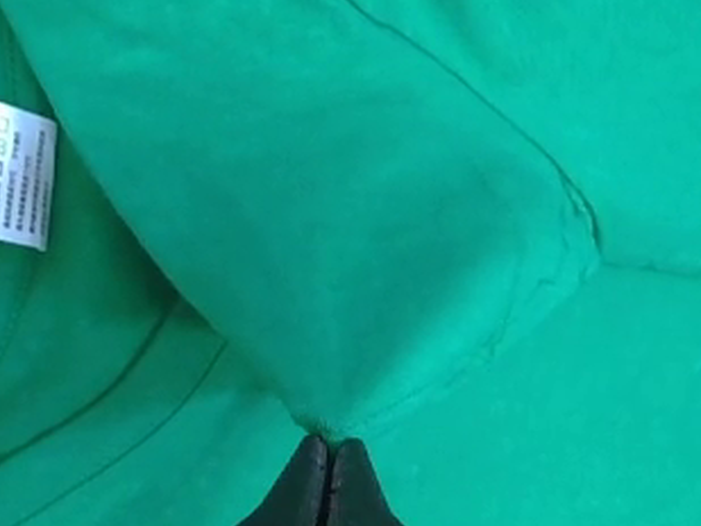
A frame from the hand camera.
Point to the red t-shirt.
No red t-shirt in this image

Depth of the point at <534, 85> from the viewer?
291 mm

Guess how far the point at <677, 486> is from the lens.
359 mm

Need depth of the bright green soft-cloth t-shirt at pixel <590, 134> from the camera.
304 mm

